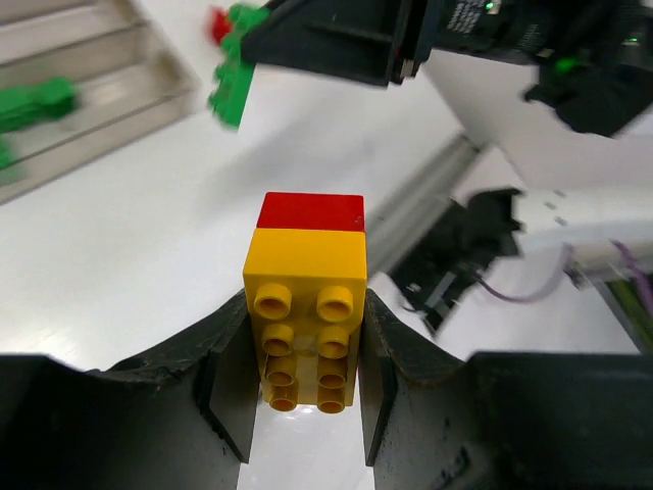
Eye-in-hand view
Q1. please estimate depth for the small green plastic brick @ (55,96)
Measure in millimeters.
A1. 364 mm

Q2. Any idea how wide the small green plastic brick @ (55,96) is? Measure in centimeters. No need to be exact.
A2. 3 cm

